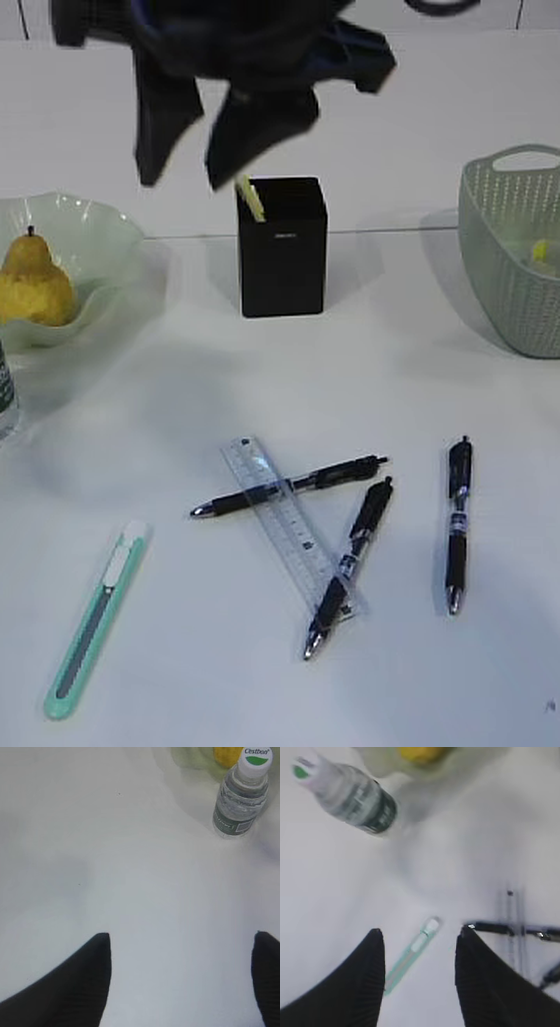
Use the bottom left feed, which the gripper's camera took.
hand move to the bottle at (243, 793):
3in to the right, then 2in up, then 9in forward
